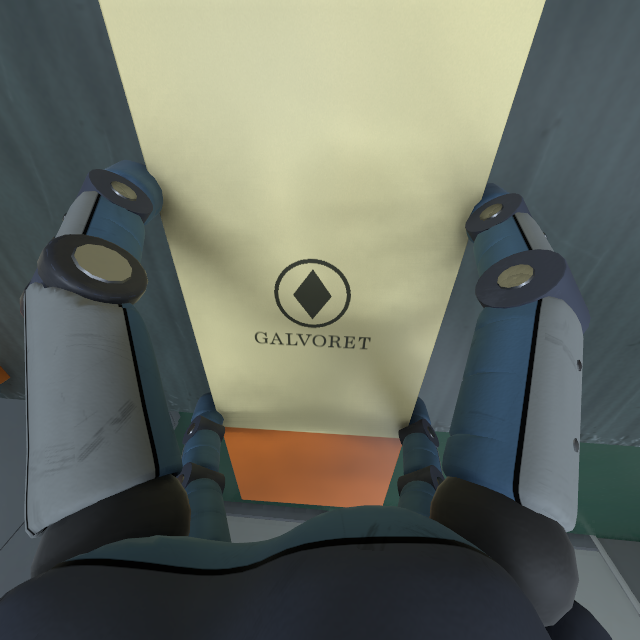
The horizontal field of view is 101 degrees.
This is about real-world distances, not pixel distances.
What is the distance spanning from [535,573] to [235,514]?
2.763 meters

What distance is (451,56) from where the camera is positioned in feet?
0.233

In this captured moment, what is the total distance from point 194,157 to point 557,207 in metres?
0.226

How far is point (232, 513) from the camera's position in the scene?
2.183 m

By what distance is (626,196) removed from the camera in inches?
6.83

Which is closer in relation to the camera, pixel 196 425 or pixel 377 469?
pixel 196 425

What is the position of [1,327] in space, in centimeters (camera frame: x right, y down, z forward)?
(-34.1, 0.8, 28.1)

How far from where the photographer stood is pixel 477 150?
8.2 cm

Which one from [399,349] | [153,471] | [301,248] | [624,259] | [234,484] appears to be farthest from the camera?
[234,484]

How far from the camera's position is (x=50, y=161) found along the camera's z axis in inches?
7.38

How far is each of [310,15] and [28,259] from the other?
30.5 cm

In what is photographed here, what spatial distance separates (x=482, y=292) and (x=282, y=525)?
2683mm

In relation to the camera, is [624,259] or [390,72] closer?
[390,72]

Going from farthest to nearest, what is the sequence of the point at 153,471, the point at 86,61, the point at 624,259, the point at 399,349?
the point at 624,259 → the point at 86,61 → the point at 399,349 → the point at 153,471

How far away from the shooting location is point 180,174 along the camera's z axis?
9.0 centimetres

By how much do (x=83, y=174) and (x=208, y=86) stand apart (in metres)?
0.183

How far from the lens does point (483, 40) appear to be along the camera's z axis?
0.069m

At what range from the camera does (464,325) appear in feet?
0.777

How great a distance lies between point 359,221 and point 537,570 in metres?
0.092

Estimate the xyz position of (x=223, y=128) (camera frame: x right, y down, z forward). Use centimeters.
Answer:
(-3.0, -6.0, 8.2)

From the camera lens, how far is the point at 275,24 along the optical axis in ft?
0.228

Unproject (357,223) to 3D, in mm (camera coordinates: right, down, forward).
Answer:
(14, -35, 95)

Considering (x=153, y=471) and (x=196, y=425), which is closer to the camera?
(x=153, y=471)
